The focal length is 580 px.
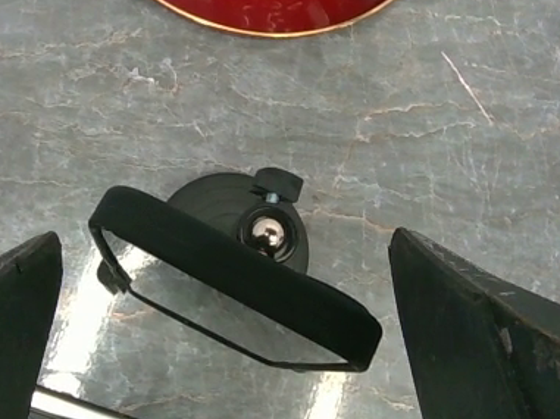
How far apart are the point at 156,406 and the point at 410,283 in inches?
11.79

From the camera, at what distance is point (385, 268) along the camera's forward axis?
1.424 feet

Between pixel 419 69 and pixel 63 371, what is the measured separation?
1.132ft

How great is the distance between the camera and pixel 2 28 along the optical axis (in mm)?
400

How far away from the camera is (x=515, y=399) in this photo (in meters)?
0.090

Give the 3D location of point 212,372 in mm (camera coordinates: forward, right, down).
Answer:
(400, -47, 112)

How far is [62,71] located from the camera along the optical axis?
1.328ft

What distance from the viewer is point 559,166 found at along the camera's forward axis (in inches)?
18.61

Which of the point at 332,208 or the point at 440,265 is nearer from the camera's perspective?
the point at 440,265

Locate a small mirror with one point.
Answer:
(238, 296)

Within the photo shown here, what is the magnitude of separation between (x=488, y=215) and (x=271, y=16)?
0.740ft

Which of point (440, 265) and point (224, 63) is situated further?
point (224, 63)

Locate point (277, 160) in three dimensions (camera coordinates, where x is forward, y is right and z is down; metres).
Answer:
(0.429, -0.003, -0.036)

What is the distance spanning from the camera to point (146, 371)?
1.284ft

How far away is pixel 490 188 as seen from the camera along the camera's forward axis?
0.459 metres

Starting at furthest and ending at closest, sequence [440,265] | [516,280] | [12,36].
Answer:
[516,280] > [12,36] > [440,265]

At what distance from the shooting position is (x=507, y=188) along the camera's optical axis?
0.462 meters

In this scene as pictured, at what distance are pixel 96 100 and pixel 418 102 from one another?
0.246 meters
